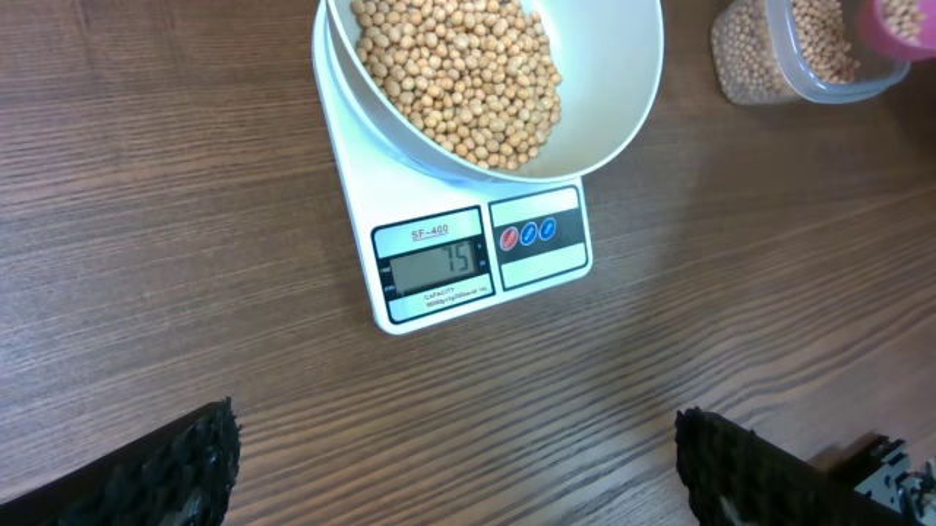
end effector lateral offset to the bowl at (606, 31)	7.5 centimetres to the right.
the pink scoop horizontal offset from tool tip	30.0 centimetres to the right.
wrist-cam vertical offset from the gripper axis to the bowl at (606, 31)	7.3 centimetres up.
